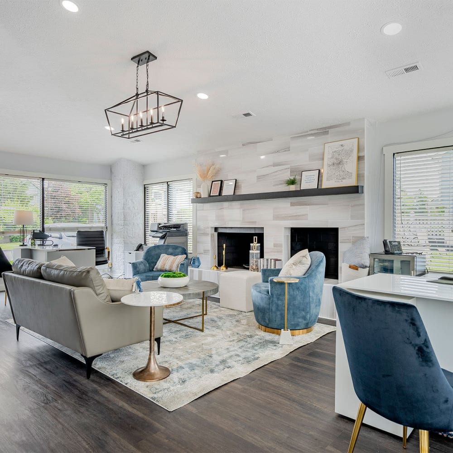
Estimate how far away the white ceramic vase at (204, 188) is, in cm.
623.8
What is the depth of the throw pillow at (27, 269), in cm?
342.2
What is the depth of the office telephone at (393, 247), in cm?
417.2
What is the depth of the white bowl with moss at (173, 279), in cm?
397.3
